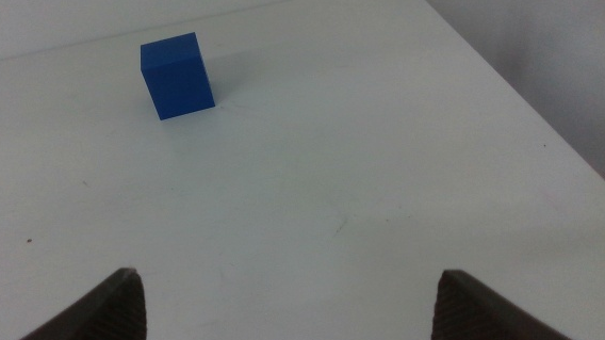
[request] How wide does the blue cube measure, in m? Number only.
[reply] 0.051
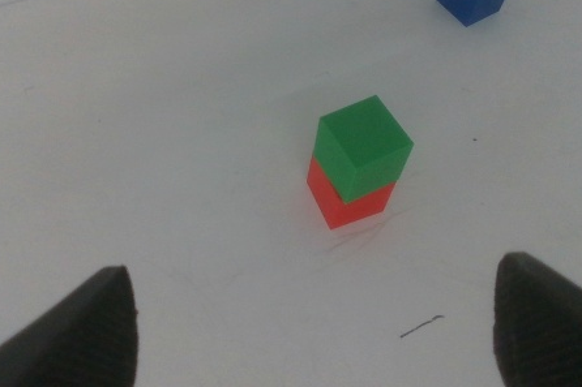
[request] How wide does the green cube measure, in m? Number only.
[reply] 0.066
